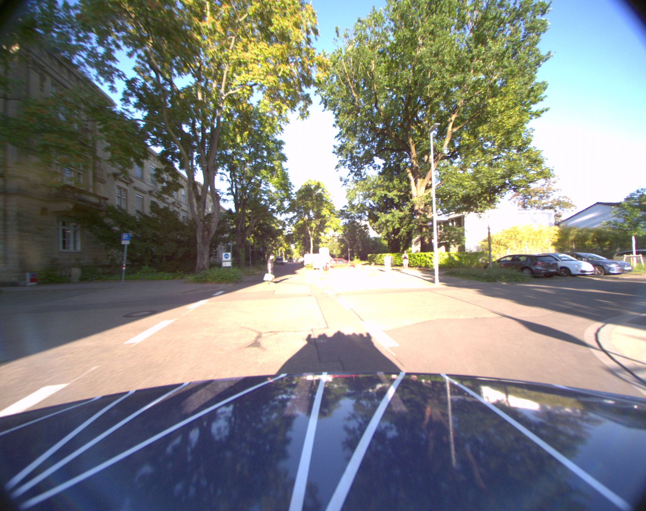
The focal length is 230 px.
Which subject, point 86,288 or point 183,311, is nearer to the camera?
point 183,311

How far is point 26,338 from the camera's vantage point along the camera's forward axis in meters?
5.38

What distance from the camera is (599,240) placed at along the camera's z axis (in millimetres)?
21659

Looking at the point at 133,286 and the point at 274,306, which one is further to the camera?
the point at 133,286

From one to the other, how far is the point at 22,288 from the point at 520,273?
99.7 feet

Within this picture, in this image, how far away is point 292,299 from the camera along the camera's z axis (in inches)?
368

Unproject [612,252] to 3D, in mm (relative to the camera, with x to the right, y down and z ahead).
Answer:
(28111, -307, 22073)

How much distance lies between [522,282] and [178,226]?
911 inches

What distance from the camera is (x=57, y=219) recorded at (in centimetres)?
1733

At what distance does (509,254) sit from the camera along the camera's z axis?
789 inches

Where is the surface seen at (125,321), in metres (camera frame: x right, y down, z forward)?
(-5.63, 1.87, 6.59)

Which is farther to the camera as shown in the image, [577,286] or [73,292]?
[73,292]

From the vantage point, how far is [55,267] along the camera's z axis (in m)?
16.5

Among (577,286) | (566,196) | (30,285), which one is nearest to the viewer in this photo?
(577,286)

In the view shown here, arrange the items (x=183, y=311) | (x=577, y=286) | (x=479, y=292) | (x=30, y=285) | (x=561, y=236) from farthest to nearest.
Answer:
(x=561, y=236)
(x=30, y=285)
(x=577, y=286)
(x=479, y=292)
(x=183, y=311)

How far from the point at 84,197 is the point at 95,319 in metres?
17.5

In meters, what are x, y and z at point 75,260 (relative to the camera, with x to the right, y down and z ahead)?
(-19.87, 0.40, 18.65)

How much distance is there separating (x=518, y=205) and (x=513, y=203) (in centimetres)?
121

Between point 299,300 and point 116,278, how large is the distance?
16655mm

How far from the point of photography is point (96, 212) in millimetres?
18031

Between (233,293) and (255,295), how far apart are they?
1.59 metres

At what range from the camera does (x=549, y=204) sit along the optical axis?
4524cm

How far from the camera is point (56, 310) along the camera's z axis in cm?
889
